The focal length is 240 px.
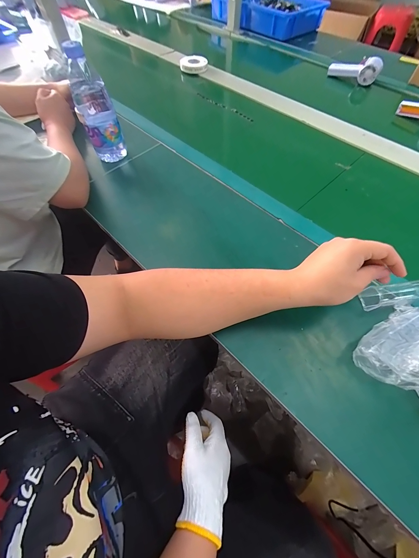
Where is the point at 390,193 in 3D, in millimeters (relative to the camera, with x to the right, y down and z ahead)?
(402, -189, 534)

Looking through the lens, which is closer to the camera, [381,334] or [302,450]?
[381,334]

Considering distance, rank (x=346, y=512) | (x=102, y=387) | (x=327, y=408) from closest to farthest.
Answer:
1. (x=327, y=408)
2. (x=102, y=387)
3. (x=346, y=512)

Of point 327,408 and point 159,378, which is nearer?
point 327,408

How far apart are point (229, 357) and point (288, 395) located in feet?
2.198

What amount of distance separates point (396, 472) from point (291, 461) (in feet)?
2.233

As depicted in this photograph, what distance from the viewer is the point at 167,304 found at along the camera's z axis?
30.9 centimetres

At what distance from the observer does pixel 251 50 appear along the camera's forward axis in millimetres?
1077

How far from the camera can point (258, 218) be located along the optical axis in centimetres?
56.0

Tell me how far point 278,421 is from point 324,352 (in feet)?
2.288

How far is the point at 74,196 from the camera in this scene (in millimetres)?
452

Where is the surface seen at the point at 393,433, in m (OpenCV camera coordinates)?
(0.225, 0.189, 0.294)

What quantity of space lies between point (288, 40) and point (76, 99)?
3.171 ft

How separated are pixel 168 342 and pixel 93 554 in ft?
0.884

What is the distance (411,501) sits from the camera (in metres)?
0.264

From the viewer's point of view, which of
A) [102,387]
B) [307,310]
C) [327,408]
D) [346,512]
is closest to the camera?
[327,408]

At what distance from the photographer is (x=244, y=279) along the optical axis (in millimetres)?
309

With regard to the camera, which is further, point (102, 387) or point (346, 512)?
point (346, 512)

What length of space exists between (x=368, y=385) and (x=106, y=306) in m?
0.353

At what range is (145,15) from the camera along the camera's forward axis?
4.714ft

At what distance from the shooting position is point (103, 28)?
3.431 ft

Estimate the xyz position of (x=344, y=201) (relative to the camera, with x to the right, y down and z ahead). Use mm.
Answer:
(287, -165, 511)

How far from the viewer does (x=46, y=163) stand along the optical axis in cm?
39.6
